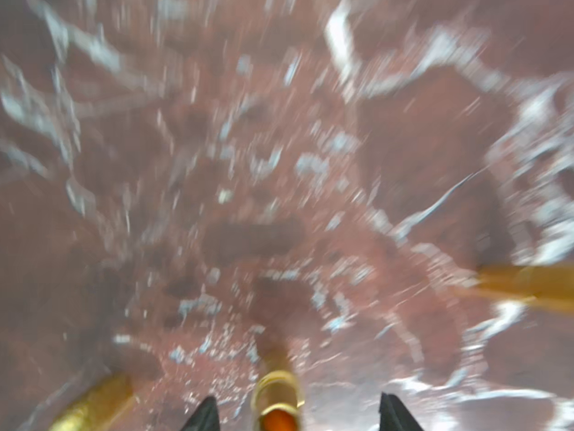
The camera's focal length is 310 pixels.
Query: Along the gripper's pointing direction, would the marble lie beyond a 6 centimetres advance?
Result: yes
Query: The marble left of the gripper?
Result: yes
